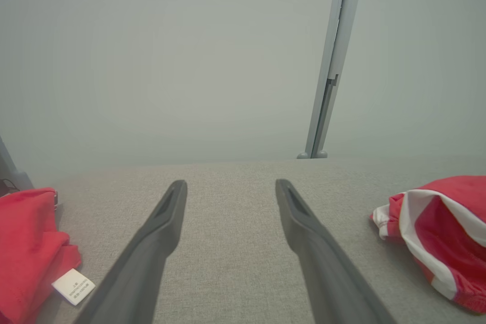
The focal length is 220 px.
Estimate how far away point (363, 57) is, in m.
0.664
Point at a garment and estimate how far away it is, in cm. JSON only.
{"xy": [455, 218], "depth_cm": 19.7}
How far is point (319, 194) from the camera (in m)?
0.360
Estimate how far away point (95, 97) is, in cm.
61.2
